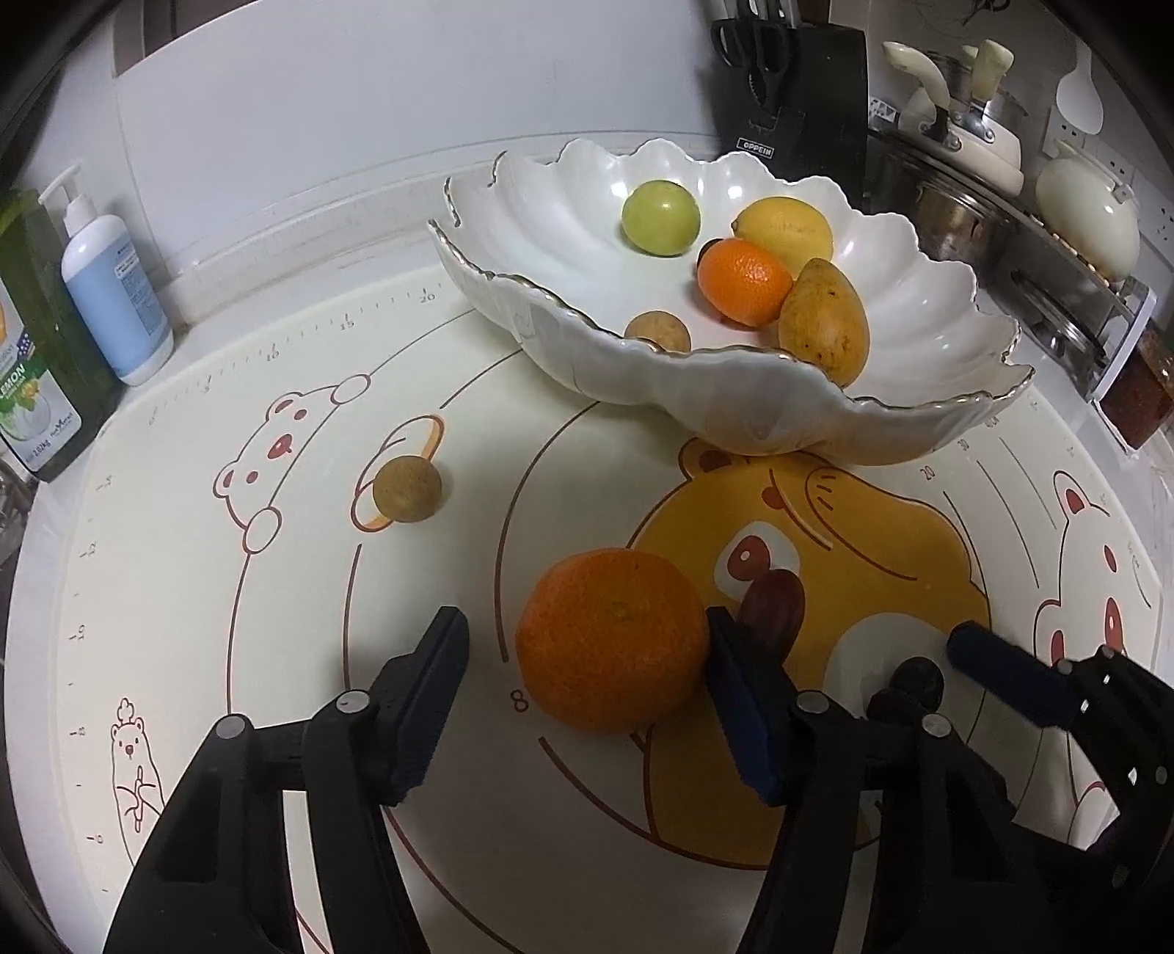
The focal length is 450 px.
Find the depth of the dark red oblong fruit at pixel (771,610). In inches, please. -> 4.5 in
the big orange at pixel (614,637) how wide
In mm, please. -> 44 mm
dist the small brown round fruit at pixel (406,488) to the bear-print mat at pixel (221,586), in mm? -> 89 mm
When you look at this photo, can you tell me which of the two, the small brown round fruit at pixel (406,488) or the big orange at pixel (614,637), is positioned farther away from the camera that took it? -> The small brown round fruit
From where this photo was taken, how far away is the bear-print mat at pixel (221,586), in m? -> 0.128 m
